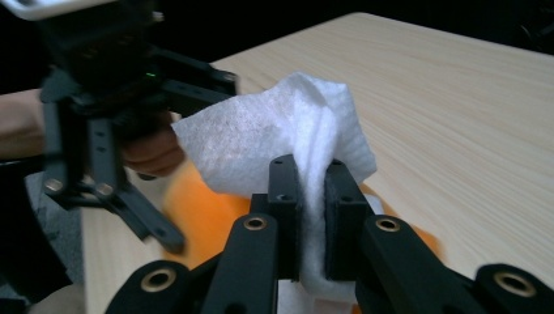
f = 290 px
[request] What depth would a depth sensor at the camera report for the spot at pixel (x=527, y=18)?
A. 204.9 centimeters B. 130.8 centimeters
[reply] B
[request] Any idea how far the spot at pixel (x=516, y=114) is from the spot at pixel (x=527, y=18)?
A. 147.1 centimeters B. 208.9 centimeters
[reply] A
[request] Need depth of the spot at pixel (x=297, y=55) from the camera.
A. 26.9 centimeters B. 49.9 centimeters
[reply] B
